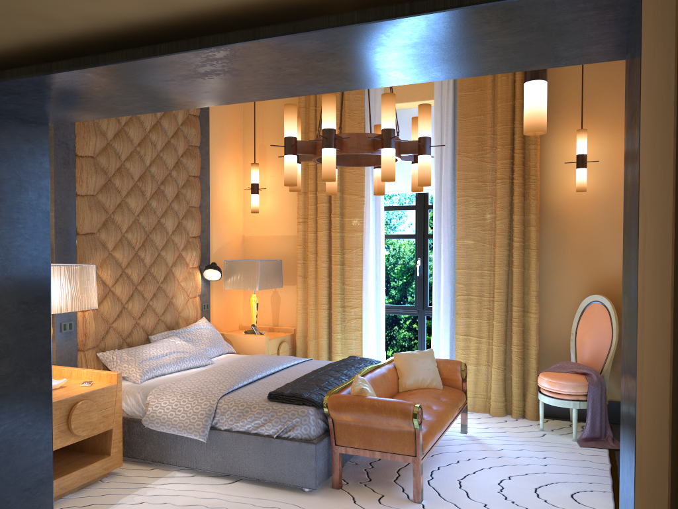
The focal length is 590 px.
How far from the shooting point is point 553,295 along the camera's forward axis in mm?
5367

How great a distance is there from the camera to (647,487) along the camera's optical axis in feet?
3.45

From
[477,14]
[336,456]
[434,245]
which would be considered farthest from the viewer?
[434,245]

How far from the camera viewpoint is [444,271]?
18.3ft

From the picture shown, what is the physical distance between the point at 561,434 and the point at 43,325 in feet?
13.2

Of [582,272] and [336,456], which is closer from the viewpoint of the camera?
[336,456]

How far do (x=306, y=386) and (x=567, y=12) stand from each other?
9.96 ft

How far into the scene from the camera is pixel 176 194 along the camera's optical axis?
546cm

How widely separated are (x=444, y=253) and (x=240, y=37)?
415cm

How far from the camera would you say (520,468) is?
4.08m

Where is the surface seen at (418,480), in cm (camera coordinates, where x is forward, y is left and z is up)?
(352, -48, -128)

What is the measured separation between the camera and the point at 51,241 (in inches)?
167

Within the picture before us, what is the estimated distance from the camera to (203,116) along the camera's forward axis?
5844 millimetres

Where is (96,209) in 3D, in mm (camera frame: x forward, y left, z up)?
(4512, 1865, 438)

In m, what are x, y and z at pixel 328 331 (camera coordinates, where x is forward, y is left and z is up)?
(6.05, 0.11, -0.67)

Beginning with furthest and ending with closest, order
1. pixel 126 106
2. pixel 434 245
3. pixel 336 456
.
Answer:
pixel 434 245 → pixel 336 456 → pixel 126 106

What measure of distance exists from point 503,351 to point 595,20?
4.17m

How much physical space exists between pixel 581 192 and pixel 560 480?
8.52ft

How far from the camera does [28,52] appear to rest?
202cm

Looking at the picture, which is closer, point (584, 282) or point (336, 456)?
point (336, 456)

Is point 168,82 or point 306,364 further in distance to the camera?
point 306,364

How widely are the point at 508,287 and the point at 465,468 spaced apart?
1893 millimetres

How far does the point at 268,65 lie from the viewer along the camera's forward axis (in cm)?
188
